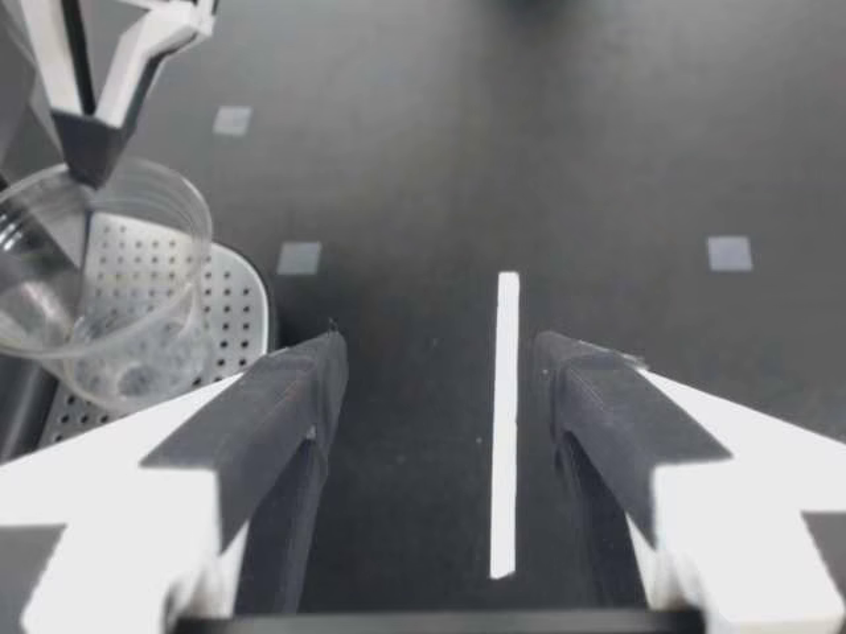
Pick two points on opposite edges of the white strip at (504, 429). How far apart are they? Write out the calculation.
True size ≈ 14.5 cm
Opposite edges: (502, 578), (507, 273)
Size in pixels = √((507 − 502)² + (578 − 273)²) = 305 px
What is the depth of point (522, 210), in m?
0.429
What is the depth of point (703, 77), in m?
0.458
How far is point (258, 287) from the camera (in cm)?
38.6
